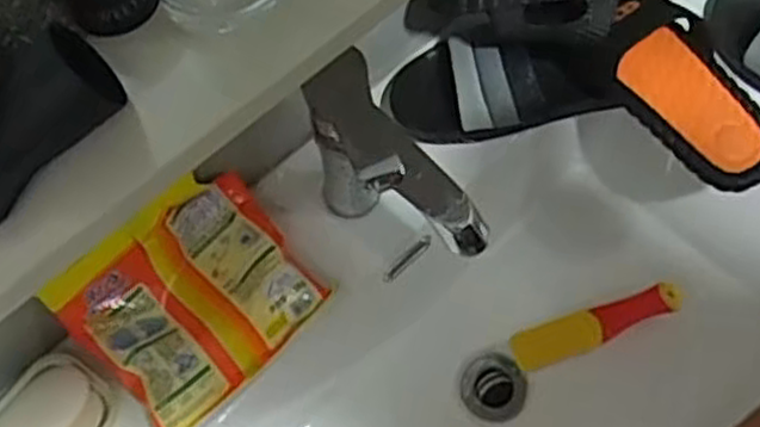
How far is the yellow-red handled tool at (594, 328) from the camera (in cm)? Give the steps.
Opposite edges: (512, 358), (680, 295)
True size across the view ≈ 16.0 cm
Size in pixels = √((680 − 512)² + (358 − 295)²) = 179 px
Focal length ≈ 870 px
Depth = focal length × true size / size in pixels = 870 × 16.0 / 179 = 77.8 cm
